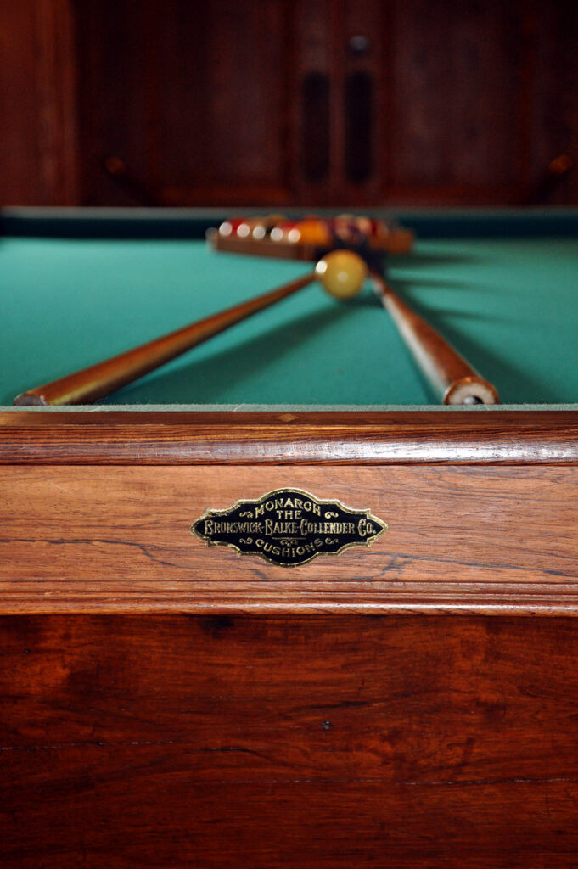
Could you figure out which of the cue ball at column 341, row 273 and the brass name plate is farther away?
cue ball

Edge to edge, how wide is the cue ball at column 341, row 273? Use mm. Leave out the unit.
57

What is the direct line distance between the brass name plate at column 288, row 527 and the cue ball at column 341, row 273? Use mm. Leave out the unit.
663

what length is the brass name plate
Use mm. Leave out the unit.
122

